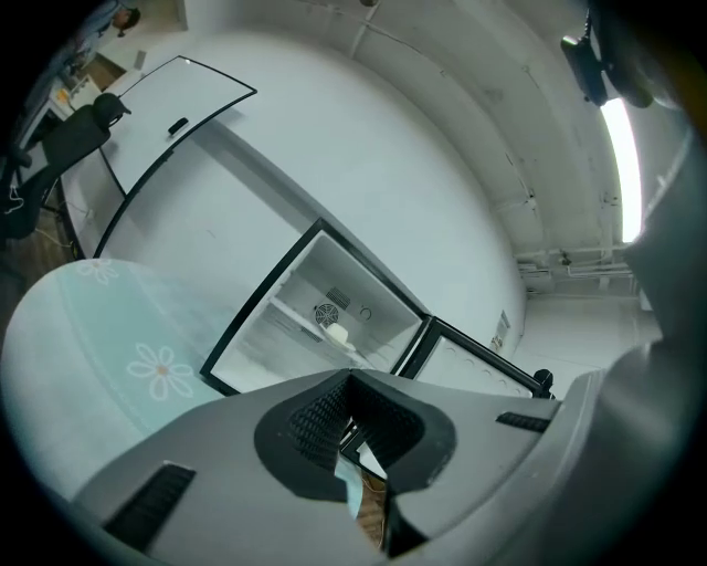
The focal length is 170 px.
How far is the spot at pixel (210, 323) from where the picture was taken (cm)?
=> I'd say 50 centimetres.
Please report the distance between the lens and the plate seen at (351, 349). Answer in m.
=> Roughly 0.44 metres.
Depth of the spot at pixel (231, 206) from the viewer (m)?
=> About 0.75 metres from the camera.
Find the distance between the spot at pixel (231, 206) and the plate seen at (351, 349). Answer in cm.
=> It comes to 96 centimetres.
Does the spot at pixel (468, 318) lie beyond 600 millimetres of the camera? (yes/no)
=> yes
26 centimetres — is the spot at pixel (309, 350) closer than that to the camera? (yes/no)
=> no
